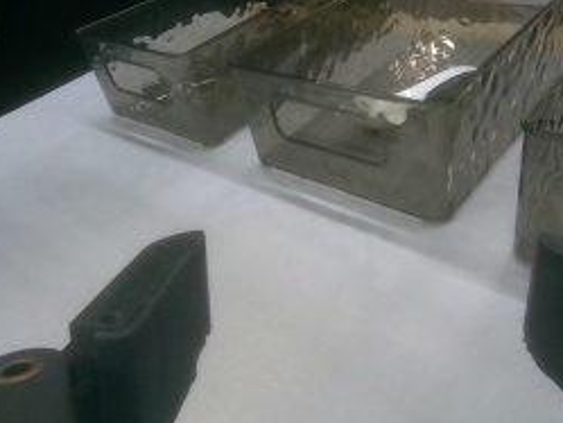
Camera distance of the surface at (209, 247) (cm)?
30.3cm
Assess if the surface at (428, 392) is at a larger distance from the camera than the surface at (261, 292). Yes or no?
no
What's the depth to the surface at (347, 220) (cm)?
29.4cm
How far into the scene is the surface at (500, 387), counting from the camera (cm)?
19.3cm
